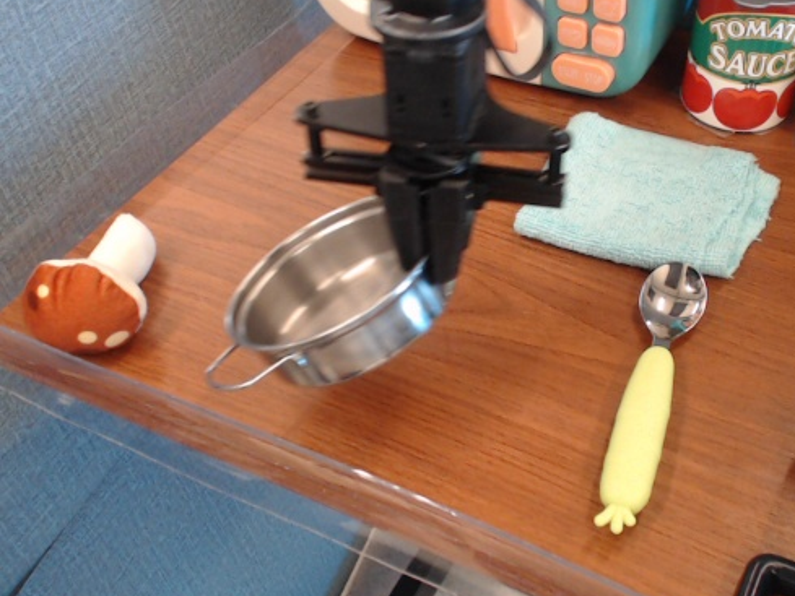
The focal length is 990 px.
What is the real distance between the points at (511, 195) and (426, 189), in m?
0.033
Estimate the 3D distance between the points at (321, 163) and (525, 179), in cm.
7.9
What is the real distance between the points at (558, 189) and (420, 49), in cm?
7.3
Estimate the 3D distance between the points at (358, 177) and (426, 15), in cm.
8.0
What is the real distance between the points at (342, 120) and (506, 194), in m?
0.066
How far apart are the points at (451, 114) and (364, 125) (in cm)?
3.5
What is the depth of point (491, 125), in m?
0.363
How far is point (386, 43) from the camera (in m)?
0.333
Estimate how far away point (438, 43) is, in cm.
32.2
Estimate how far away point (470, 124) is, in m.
0.363
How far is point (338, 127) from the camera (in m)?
0.362
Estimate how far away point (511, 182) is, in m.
0.369
